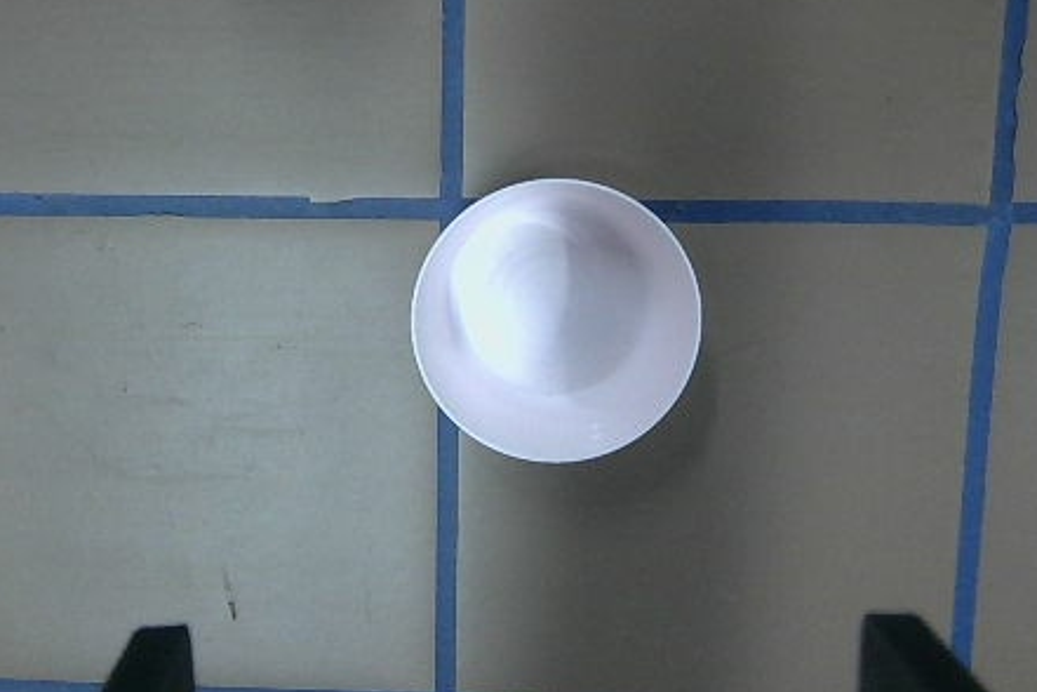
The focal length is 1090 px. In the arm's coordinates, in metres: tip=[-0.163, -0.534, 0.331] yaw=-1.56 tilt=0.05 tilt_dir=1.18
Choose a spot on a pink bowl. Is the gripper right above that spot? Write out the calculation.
Pink bowl: pixel (558, 321)
Spot straight below the gripper: (502, 310)
Gap right in the picture ≈ 0.024 m
Gap up in the picture ≈ -0.006 m
Picture right, in the arm's axes = (cos(yaw), sin(yaw)) = (cos(-1.56), sin(-1.56)) = (0.011, -1.000)
Picture up, in the arm's axes = (-sin(yaw), cos(yaw)) = (1.000, 0.011)
Move = gap right * picture right + gap up * picture up = 0.024 * (0.011, -1.000) + (-0.006) * (1.000, 0.011) = (-0.006, -0.024) m
Goal = tip + move = (-0.163, -0.534) + (-0.006, -0.024) = (-0.169, -0.558) m
Distance to move = sqrt((-0.006)^2 + (-0.024)^2) = 0.025 m
Lined up (within 0.02 m)? 0.025 >= 0.02, so no
